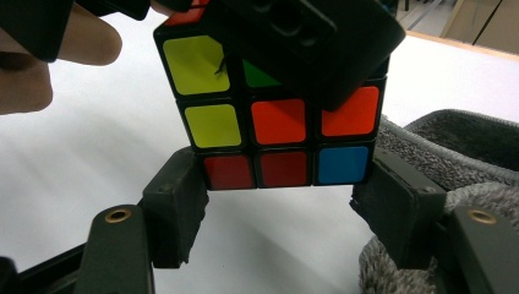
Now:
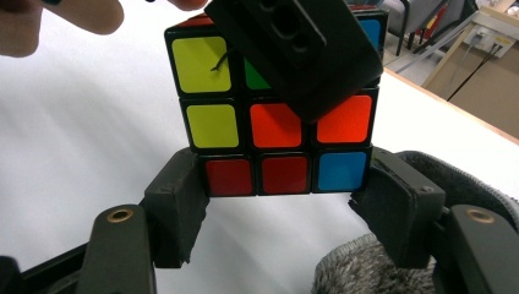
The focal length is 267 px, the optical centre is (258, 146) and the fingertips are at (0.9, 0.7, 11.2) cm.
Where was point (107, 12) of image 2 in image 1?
[104, 42]
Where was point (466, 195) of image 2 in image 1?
[516, 144]
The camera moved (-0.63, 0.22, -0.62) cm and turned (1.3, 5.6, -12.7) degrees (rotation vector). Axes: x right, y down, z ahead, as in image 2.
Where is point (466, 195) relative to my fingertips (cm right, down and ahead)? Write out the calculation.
Match in image 1: (516, 144)
Lens distortion: small
Corrected for the turn = (516, 144) rotated by (-1.3, -5.6, 12.7) degrees = (465, 199)
Disparity in y = 199 - 195 = 4 px, too small to triangulate
Depth by eye: about 14.7 cm
Right of the camera = (x - centre x) * depth / focal length = (466 - 258) * 14.7 / 267 = 11.5 cm
Down from the camera = (y - centre y) * depth / focal length = (195 - 146) * 14.7 / 267 = 2.7 cm
From the fingertips = (right, down, depth) - fingertips = (11.5, 2.7, 14.7) - (0.9, 0.7, 11.2) = (10.6, 2.0, 3.5) cm
Between the fingers? no
